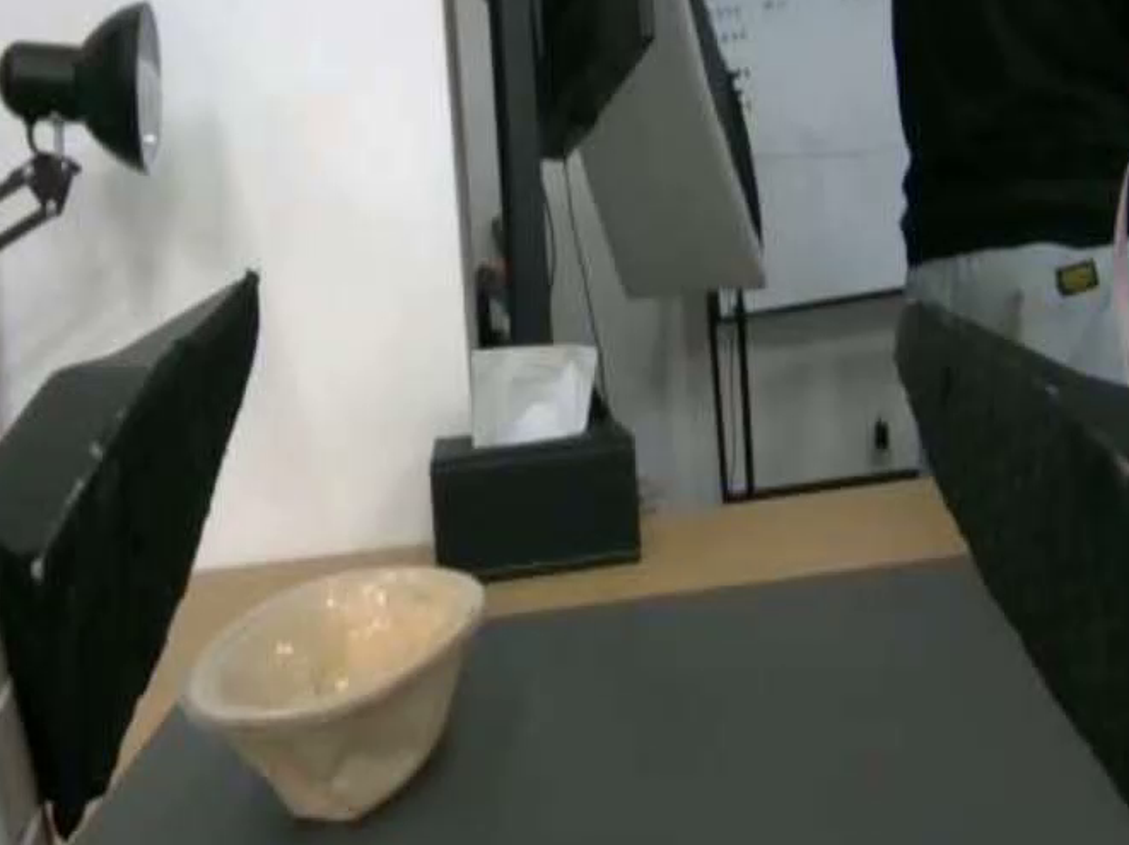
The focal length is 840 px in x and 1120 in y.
Whats the length of the black tissue box
No need to be exact. Reply in plain English.
Answer:
It measures roughly 194 mm.
Let me know the depth of the black tissue box. No need to be exact. Reply in plain English.
Answer:
Roughly 799 mm.
